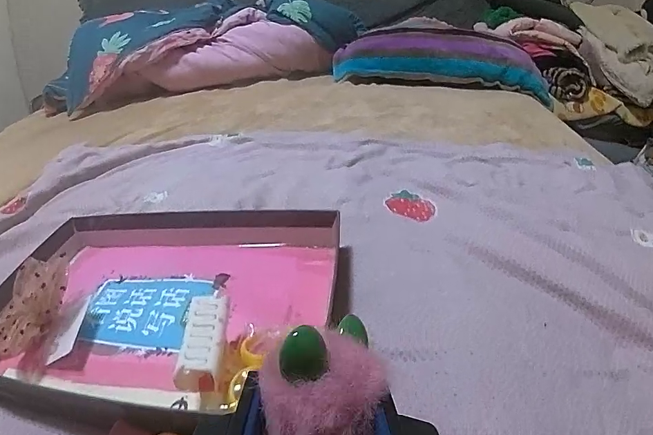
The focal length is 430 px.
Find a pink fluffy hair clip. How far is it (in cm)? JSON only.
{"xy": [320, 384], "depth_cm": 9.7}
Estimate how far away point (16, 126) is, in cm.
129.3
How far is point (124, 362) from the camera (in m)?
0.29
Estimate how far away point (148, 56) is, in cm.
109.3
